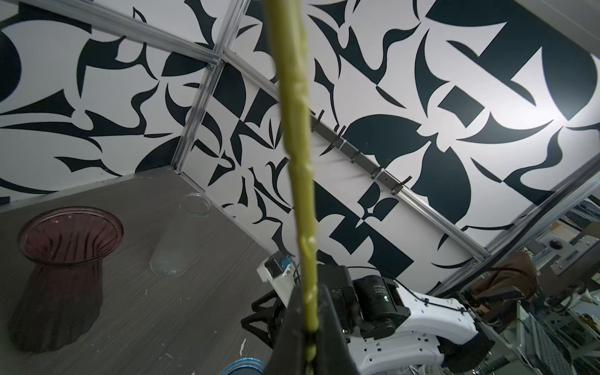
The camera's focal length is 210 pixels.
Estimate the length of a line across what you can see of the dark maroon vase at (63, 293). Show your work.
Real size: about 23.2 cm
Opposite edges: (58, 348), (73, 206)
Size in the image = sqrt((73 - 58)^2 + (348 - 206)^2) = 143 px
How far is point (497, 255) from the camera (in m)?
0.581
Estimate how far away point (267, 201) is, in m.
0.808
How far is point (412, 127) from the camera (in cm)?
60.2
